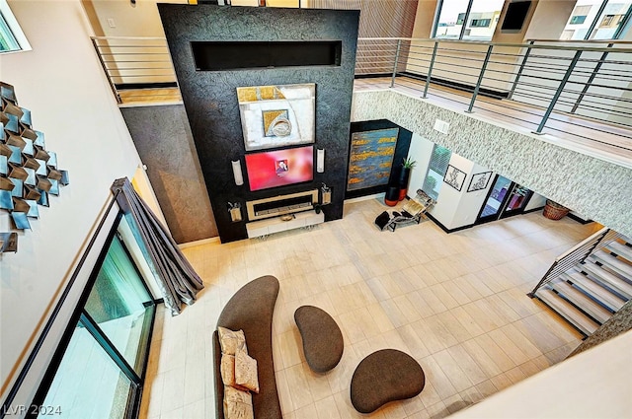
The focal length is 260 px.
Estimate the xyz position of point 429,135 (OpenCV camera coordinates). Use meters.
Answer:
(1.91, -1.25, 4.45)

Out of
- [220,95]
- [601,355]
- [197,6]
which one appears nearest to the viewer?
[601,355]

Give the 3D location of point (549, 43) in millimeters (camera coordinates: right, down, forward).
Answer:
(3807, -2704, 4293)

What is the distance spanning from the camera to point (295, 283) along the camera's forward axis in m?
5.00

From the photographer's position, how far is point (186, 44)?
3770mm

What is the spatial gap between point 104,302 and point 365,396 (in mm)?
3391

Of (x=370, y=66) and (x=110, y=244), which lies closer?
(x=110, y=244)

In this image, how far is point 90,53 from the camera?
10.8 ft

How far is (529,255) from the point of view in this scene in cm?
564

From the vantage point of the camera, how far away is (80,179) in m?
2.49

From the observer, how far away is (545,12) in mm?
4117

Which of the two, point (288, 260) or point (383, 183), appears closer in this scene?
point (288, 260)

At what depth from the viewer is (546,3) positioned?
4043 millimetres

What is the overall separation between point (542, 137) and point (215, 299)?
524 cm

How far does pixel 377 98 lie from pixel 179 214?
15.3 ft

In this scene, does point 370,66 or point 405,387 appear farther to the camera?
point 370,66

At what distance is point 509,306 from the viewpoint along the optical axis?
15.2ft

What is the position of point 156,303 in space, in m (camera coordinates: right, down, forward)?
(-2.77, 1.63, 4.58)

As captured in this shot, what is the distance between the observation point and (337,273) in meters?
5.21

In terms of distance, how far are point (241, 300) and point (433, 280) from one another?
3.57 m

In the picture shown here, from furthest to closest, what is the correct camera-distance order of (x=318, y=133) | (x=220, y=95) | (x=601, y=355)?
(x=318, y=133) → (x=220, y=95) → (x=601, y=355)

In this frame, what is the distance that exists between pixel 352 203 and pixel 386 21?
4359 mm

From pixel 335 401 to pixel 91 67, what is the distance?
523 centimetres
